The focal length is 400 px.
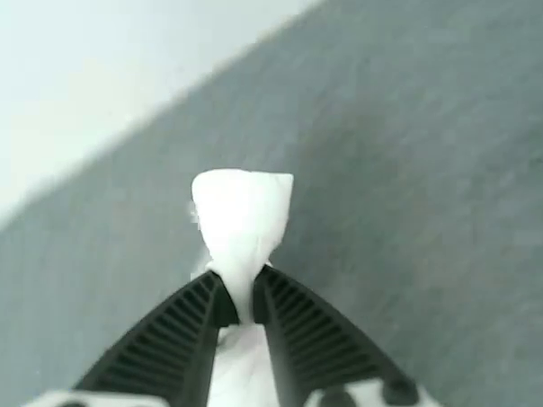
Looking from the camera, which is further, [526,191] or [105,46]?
[105,46]

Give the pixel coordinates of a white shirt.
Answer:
(243, 210)

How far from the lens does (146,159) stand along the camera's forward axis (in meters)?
0.430

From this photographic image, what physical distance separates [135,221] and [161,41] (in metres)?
0.183

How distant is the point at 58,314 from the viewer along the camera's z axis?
0.390 meters

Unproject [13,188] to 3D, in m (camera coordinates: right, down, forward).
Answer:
(-0.280, -0.017, 0.440)

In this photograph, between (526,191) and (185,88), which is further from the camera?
(185,88)

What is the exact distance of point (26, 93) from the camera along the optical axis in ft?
1.226

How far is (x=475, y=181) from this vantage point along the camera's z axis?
0.342 meters

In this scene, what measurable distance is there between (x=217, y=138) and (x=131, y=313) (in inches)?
7.40

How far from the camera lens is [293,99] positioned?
0.412 m

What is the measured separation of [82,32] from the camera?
1.175ft

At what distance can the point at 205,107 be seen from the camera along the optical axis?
43.5 cm

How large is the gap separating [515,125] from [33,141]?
46.1cm

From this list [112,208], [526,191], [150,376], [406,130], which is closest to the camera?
[150,376]

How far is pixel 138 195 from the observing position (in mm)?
416

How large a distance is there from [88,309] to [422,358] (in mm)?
297

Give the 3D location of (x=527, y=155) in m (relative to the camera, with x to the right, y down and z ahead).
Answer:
(0.212, -0.040, 0.339)
